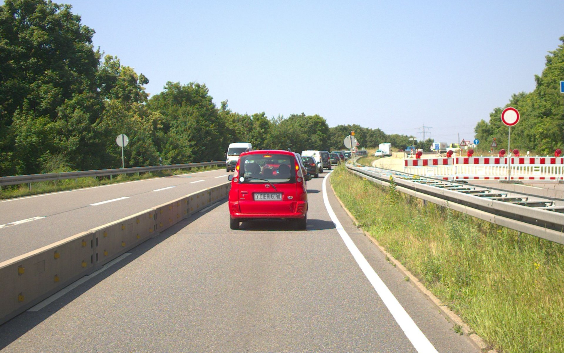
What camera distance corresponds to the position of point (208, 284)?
39.4 feet

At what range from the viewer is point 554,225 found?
10050 millimetres

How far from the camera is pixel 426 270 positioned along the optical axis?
40.6 feet

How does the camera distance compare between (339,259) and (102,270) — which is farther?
(339,259)

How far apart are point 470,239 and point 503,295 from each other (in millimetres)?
3875

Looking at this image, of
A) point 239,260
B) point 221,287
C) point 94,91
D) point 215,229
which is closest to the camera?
point 221,287

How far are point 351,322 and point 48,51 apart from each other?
59891 millimetres

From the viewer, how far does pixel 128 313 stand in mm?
9726

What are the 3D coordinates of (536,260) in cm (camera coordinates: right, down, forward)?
(258, 87, 1013)

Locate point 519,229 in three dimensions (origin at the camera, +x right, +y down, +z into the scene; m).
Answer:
(2.74, 0.64, 11.52)

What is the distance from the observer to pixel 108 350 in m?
7.99

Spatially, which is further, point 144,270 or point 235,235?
point 235,235

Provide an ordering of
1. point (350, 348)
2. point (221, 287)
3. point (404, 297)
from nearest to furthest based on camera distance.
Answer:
point (350, 348) < point (404, 297) < point (221, 287)

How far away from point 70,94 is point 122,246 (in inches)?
2004

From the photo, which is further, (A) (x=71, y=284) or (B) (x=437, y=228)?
(B) (x=437, y=228)

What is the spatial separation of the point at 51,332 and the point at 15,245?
8636 mm

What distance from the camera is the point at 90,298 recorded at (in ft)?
35.6

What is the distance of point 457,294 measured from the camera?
998 centimetres

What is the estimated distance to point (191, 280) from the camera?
40.5 ft

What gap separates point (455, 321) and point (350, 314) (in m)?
1.08

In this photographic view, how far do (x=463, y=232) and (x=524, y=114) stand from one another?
27998mm

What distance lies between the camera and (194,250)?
1646cm

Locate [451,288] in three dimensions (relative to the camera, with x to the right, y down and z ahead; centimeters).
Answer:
(183, 122, 1070)
